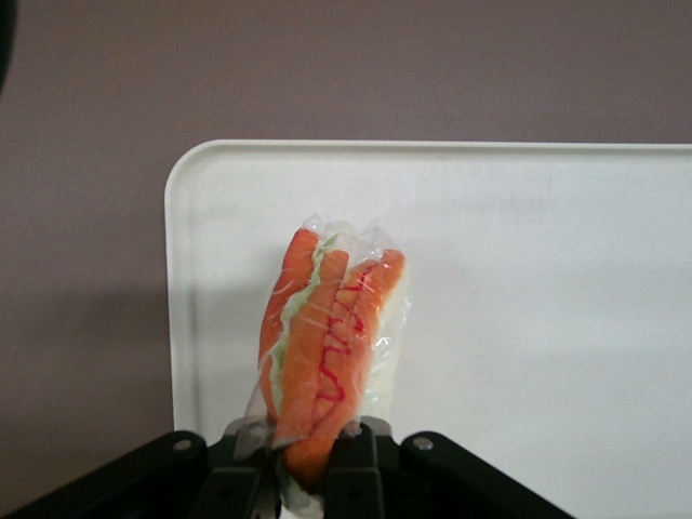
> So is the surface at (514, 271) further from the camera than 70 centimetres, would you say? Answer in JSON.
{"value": false}
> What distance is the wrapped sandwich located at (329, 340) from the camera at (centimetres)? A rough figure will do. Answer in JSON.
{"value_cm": 13}
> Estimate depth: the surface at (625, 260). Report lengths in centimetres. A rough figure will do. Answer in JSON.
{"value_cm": 27}
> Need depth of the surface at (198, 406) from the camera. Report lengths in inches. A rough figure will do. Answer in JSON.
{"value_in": 10}
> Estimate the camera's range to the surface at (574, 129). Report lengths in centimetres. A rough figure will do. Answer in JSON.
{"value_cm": 26}
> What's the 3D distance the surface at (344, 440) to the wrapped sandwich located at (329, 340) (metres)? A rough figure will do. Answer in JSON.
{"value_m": 0.03}
